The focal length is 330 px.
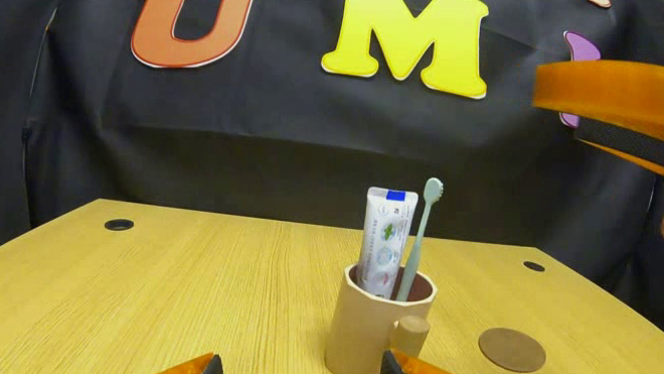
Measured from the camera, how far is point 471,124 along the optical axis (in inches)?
24.48

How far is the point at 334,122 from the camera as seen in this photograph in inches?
23.85

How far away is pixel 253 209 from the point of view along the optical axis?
24.33 inches

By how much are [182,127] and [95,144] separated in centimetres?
21.6

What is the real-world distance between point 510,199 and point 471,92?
28.4cm

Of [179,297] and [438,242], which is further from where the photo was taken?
[438,242]

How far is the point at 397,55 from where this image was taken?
59.8 cm

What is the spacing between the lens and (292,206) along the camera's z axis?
625 millimetres

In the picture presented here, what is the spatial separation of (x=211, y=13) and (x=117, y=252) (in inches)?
22.02

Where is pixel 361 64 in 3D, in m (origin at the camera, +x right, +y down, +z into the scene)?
(0.062, -0.278, 0.596)

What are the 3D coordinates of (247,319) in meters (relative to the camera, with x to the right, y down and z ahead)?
(-0.081, 0.145, 0.281)

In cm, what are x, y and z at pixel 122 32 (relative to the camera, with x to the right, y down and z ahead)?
(-44.8, -41.5, 52.9)

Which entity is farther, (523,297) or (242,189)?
(242,189)

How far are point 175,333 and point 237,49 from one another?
573 millimetres

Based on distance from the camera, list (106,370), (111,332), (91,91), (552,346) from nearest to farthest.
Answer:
(106,370) < (111,332) < (552,346) < (91,91)

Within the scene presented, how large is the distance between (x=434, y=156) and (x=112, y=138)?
66.7cm

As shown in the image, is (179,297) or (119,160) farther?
(119,160)

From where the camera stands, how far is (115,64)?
536mm

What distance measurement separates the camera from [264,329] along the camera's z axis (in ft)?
0.881

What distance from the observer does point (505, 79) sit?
0.610 m

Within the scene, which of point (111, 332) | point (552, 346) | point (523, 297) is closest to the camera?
point (111, 332)

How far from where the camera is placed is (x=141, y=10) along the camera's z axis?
530mm

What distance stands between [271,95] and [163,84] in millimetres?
226
